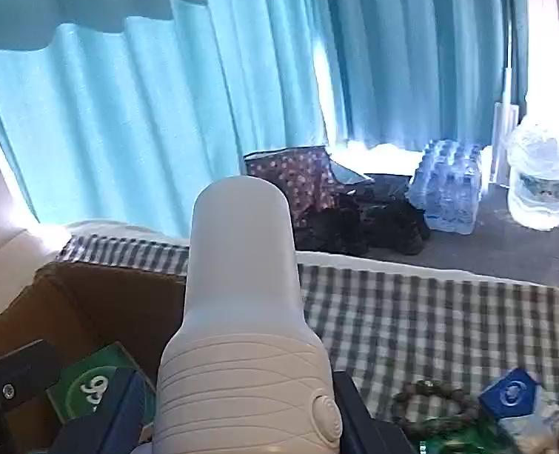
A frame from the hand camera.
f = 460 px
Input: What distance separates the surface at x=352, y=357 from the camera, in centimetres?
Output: ~41.2 centimetres.
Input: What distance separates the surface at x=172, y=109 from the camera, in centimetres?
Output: ~112.6 centimetres.
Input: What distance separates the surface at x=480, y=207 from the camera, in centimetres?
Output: ~167.3 centimetres.
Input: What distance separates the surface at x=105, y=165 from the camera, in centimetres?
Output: ~100.1 centimetres.
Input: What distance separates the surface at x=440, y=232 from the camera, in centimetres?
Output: ~158.5 centimetres.
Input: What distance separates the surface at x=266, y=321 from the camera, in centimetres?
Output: ~9.8 centimetres.
